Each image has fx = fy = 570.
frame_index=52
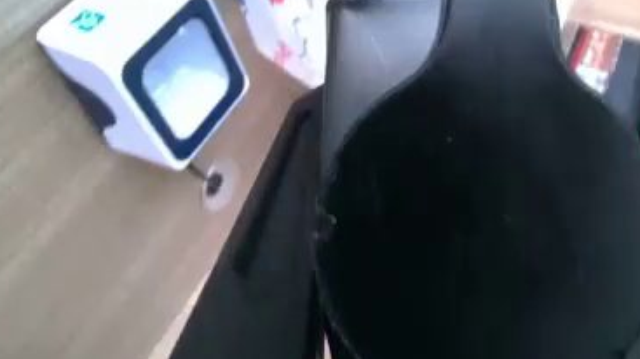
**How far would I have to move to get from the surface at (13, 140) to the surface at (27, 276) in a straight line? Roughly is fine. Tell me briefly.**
approx 0.11 m

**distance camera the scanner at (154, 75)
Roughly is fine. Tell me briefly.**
I'd estimate 0.36 m.

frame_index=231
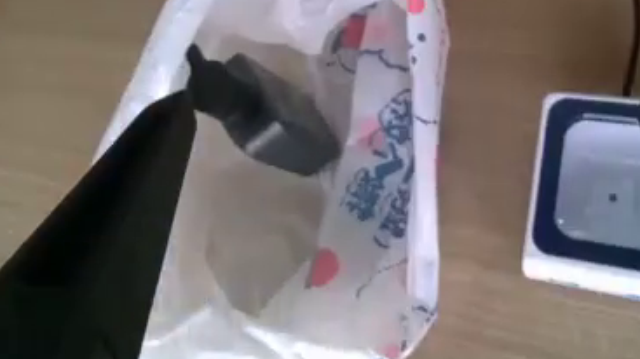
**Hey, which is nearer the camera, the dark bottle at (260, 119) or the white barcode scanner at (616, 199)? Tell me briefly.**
Closer: the white barcode scanner

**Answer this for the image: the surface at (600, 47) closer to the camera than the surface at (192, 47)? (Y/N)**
N

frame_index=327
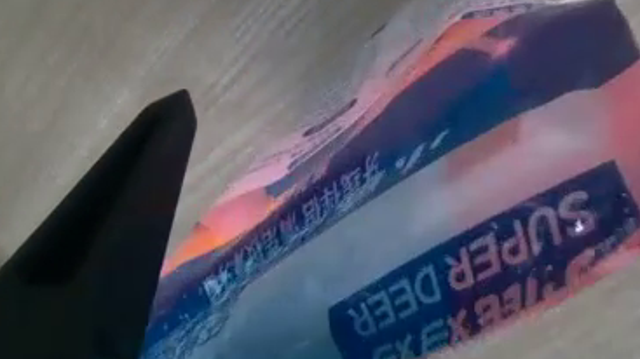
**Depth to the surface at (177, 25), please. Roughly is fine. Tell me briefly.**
Approximately 0.27 m.

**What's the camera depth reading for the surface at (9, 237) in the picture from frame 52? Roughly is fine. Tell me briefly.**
0.39 m, roughly.

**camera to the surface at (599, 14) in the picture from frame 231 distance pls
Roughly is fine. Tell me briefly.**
About 0.37 m.

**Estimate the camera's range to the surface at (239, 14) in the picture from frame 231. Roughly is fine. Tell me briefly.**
0.36 m or so.

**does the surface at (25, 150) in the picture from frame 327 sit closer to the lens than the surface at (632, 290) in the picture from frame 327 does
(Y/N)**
N

